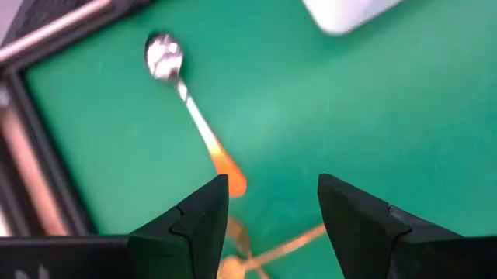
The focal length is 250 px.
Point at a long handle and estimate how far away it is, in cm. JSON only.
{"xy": [227, 167], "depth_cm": 26.7}
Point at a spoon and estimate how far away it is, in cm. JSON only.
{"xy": [163, 49], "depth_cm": 27.5}
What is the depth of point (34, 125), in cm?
27.8
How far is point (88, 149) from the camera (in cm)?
28.2
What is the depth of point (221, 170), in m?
0.27
